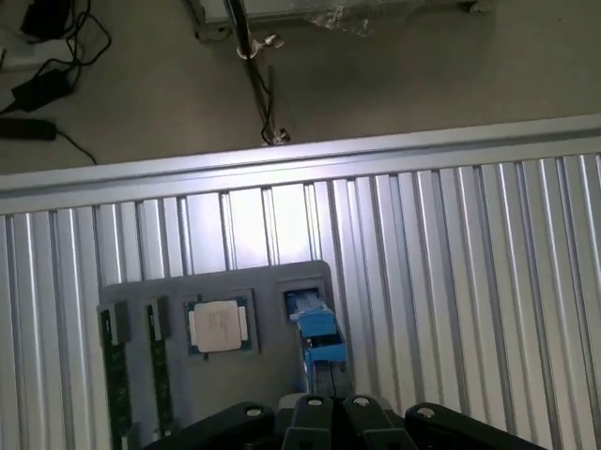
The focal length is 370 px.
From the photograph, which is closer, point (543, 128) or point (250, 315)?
point (250, 315)

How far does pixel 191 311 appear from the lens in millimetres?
314

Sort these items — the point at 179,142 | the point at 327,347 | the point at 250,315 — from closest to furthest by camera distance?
the point at 327,347
the point at 250,315
the point at 179,142

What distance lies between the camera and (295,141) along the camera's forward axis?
1.178 meters

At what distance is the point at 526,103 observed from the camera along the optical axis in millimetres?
1212

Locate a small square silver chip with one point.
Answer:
(217, 326)

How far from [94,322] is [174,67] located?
107.5 centimetres

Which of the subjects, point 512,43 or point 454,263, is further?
point 512,43

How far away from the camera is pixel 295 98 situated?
119.0cm

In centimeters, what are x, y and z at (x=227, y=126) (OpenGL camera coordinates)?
(-23.0, 33.0, -117.6)

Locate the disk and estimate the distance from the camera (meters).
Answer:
[317,330], 0.173 meters

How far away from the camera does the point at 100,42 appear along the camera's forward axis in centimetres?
118.8

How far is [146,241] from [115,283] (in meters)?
0.045

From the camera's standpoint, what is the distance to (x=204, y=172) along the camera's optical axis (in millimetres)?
342

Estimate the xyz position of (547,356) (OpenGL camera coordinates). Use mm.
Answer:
(229, -118, -338)

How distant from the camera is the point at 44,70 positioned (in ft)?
3.806

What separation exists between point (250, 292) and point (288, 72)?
104.5 centimetres

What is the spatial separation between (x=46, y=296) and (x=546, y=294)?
45.9cm

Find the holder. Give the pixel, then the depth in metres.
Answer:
(269,281), 0.328 metres

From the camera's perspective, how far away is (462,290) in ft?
1.108
